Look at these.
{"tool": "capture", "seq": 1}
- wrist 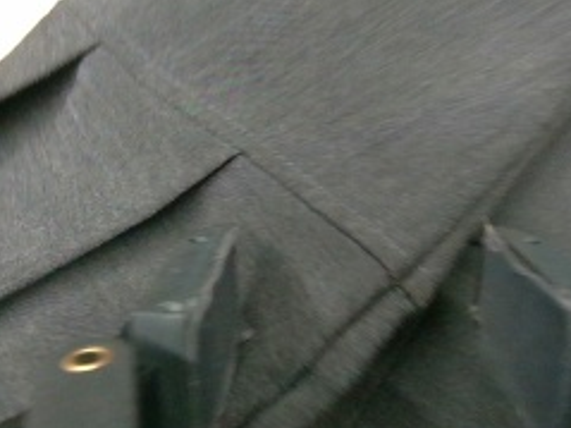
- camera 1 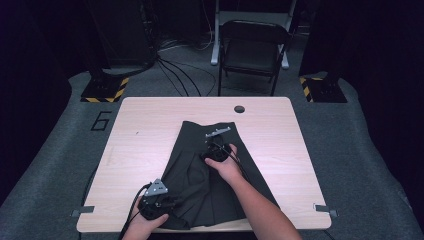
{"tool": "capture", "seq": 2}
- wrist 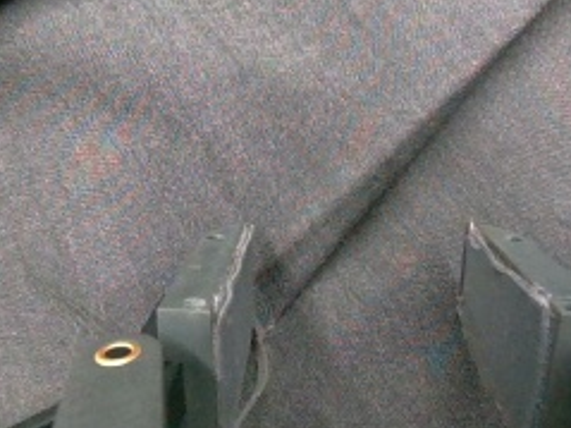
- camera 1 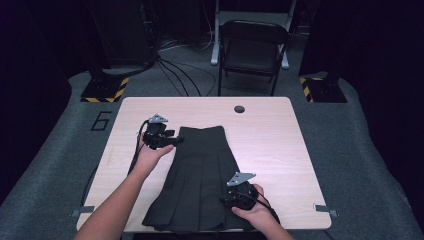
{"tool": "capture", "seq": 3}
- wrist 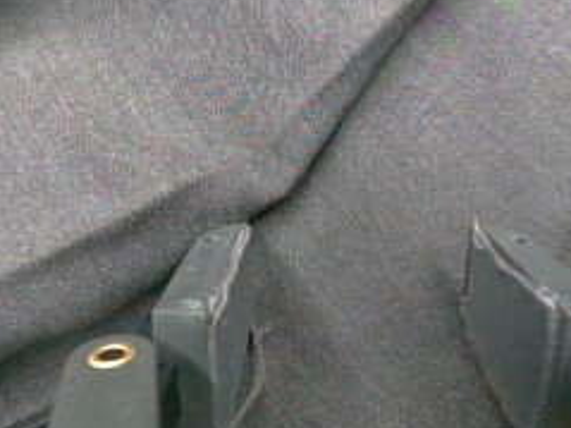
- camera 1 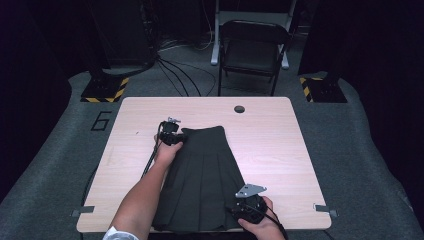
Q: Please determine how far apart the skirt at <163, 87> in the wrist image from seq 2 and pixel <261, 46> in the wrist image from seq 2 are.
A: 2.0 centimeters.
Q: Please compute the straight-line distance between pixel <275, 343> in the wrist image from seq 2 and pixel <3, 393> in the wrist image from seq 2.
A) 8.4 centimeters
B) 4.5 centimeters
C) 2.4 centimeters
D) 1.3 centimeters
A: B) 4.5 centimeters
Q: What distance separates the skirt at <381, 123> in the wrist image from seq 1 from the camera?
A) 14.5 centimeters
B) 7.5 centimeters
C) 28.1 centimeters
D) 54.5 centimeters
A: A) 14.5 centimeters
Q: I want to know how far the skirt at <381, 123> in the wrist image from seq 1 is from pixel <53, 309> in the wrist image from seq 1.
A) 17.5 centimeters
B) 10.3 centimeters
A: B) 10.3 centimeters
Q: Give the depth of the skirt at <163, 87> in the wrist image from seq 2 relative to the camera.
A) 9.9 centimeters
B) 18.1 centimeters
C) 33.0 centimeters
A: A) 9.9 centimeters
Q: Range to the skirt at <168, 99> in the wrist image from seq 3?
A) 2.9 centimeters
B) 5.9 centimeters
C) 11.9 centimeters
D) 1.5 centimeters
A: C) 11.9 centimeters
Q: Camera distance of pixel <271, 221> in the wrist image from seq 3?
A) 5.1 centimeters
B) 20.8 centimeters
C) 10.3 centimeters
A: C) 10.3 centimeters
